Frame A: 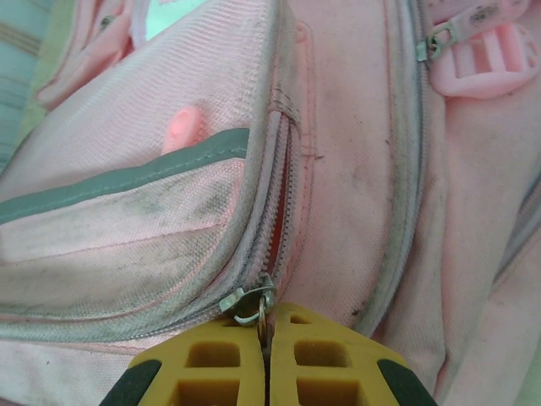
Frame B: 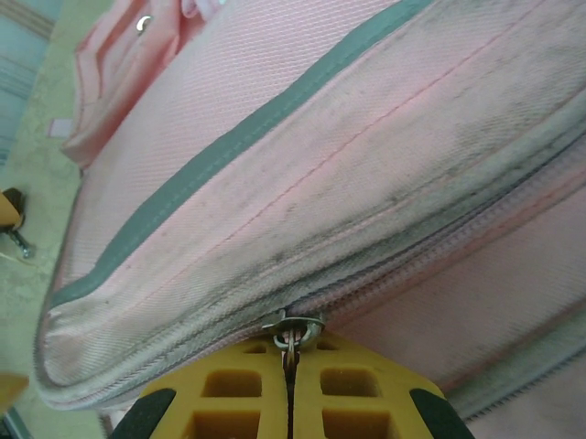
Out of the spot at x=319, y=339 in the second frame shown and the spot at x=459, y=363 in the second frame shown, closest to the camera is the spot at x=319, y=339 in the second frame shown.
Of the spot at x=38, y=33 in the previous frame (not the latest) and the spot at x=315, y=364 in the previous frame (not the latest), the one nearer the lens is the spot at x=315, y=364 in the previous frame (not the latest).
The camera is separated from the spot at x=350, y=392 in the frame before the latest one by 6.0 cm.
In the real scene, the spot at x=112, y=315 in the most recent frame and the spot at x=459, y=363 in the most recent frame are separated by 14.1 cm, point to point.
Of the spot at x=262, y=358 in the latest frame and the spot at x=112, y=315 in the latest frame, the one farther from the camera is the spot at x=112, y=315 in the latest frame.
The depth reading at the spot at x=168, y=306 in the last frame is 13.6 cm.
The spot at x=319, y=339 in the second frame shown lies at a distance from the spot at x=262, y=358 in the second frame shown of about 1.5 cm.
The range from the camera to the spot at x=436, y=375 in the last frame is 14.4 cm.
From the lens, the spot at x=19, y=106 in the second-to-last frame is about 61.9 cm away.
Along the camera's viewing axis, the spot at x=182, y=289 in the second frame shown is 13.3 cm out.
